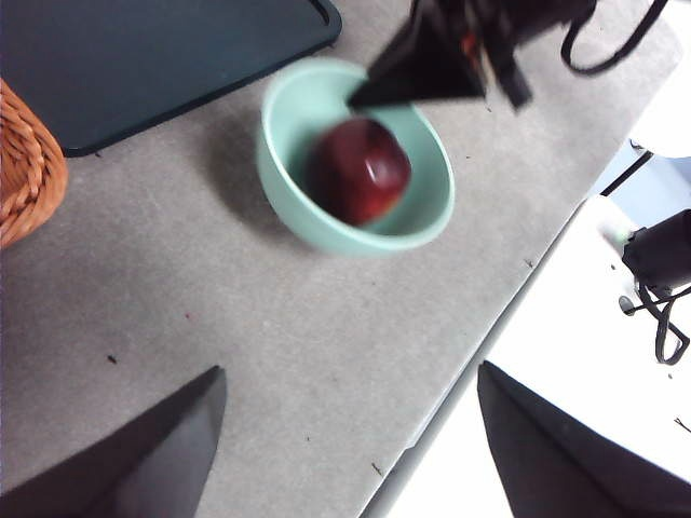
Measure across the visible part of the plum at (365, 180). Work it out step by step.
True span ≈ 6.3 cm
Opposite edges: (320, 135), (392, 207)
Span in pixels = √((392 - 320)² + (207 - 135)²) = 102 px
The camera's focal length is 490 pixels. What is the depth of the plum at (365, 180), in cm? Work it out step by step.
Depth = focal length × true span / span in pixels = 490 × 6.3 / 102 = 30.3 cm
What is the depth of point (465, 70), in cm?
27.4
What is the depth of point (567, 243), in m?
0.439
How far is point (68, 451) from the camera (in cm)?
22.9
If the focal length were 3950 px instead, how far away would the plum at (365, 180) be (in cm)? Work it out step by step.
Depth = focal length × true span / span in pixels = 3950 × 6.3 / 102 = 244.0 cm
